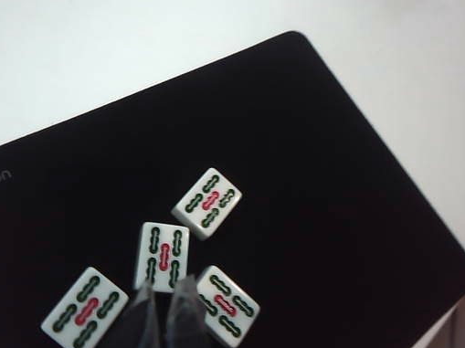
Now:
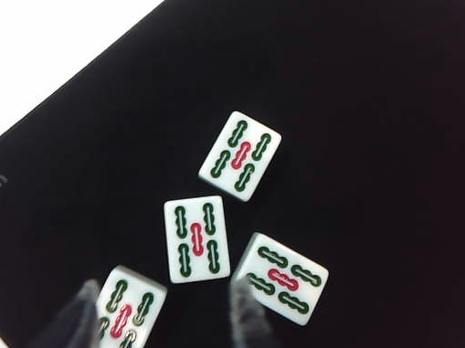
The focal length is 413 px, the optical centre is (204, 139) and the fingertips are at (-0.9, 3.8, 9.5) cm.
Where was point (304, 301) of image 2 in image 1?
[238, 327]
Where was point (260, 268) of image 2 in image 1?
[209, 292]
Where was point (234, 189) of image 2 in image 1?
[201, 224]
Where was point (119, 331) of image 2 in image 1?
[83, 319]
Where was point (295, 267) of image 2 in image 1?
[235, 297]
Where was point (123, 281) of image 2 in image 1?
[97, 278]
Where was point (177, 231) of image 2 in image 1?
[150, 247]
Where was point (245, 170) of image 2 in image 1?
[211, 212]
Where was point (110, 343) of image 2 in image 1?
[72, 329]
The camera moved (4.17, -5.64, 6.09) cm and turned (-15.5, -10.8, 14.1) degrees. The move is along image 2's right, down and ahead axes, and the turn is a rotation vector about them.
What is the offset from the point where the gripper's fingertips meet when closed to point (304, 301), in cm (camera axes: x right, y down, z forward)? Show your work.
In image 1: (238, 327)
Lens distortion: small
Without the rotation = (238, 327) rotated by (15.5, 10.8, -14.1) degrees = (343, 187)
Parallax in y = 187 − 301 = -114 px
Pixels from centre = 187 − 139 = 48 px
Depth = (focal length × move down − pixels from centre × move ahead) ÷ parallax = (413 × (-5.64) − 48 × 6.09) ÷ (-114) = (-2329.32 − 292.32) ÷ (-114) = -2621.64 ÷ (-114) = 23.0 cm
Right of the camera = (x − centre x) × depth ÷ focal length = (304 − 204) × 23.0 ÷ 413 = 5.6 cm
Down from the camera = (y − centre y) × depth ÷ focal length = (301 − 139) × 23.0 ÷ 413 = 9.0 cm
From the fingertips = (right, down, depth) − fingertips = (5.6, 9.0, 23.0) − (-0.9, 3.8, 9.5) = (6.5, 5.2, 13.5) cm
Between the fingers? no
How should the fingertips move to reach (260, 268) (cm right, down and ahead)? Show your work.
In image 1: (209, 292)
Lens distortion: small
Without the rotation = (209, 292) rotated by (15.5, 10.8, -14.1) degrees = (308, 162)
Parallax in y = 162 − 268 = -106 px
Pixels from centre = 162 − 139 = 23 px
Depth = (focal length × move down − pixels from centre × move ahead) ÷ parallax = (413 × (-5.64) − 23 × 6.09) ÷ (-106) = (-2329.32 − 140.07) ÷ (-106) = -2469.39 ÷ (-106) = 23.3 cm
Right of the camera = (x − centre x) × depth ÷ focal length = (260 − 204) × 23.3 ÷ 413 = 3.2 cm
Down from the camera = (y − centre y) × depth ÷ focal length = (268 − 139) × 23.3 ÷ 413 = 7.3 cm
From the fingertips = (right, down, depth) − fingertips = (3.2, 7.3, 23.3) − (-0.9, 3.8, 9.5) = (4.1, 3.5, 13.8) cm
Between the fingers? no
